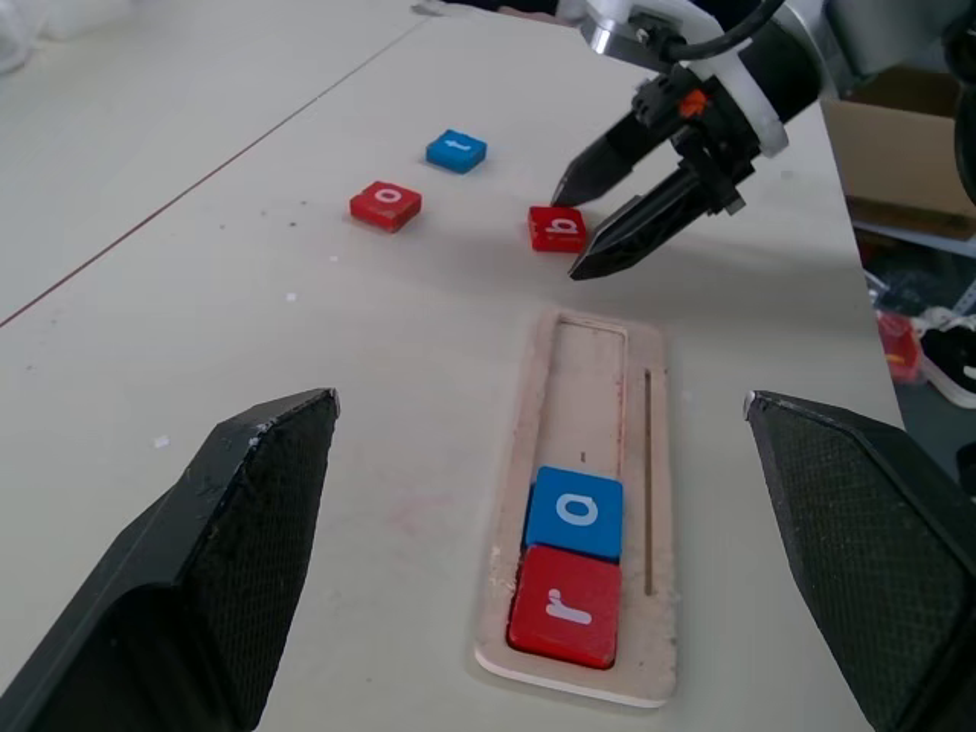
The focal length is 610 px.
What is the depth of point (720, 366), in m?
0.271
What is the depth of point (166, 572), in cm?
5.7
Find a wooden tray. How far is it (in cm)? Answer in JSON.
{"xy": [595, 389], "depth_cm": 25.6}
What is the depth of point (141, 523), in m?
0.063
